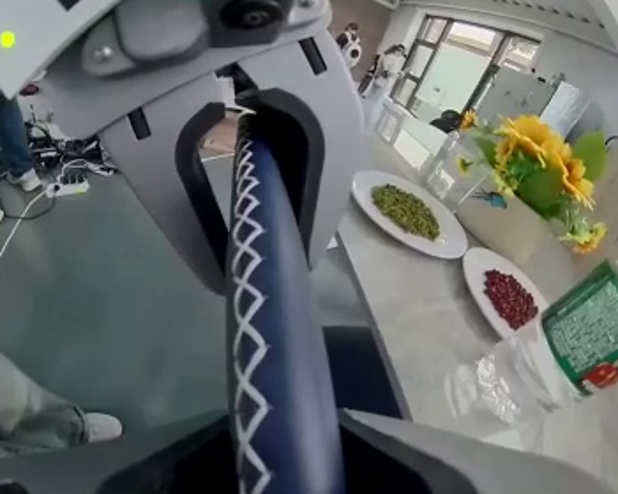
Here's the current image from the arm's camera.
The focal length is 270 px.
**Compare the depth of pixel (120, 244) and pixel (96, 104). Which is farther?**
pixel (120, 244)

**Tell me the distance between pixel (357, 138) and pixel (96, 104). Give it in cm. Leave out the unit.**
10.0

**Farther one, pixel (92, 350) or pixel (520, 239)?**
pixel (92, 350)

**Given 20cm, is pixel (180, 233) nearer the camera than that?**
yes

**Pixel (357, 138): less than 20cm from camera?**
yes

